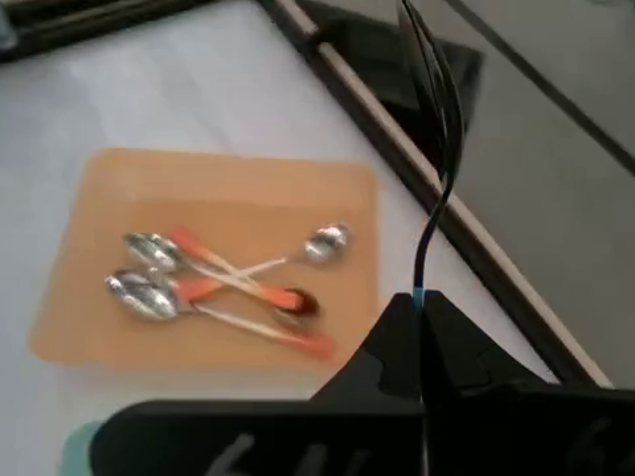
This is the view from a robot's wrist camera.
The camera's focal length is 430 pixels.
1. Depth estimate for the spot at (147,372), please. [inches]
15.0 inches
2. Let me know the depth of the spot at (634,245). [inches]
55.1 inches
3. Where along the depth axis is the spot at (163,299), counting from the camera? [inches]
15.3 inches
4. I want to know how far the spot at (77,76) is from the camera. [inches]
21.1 inches
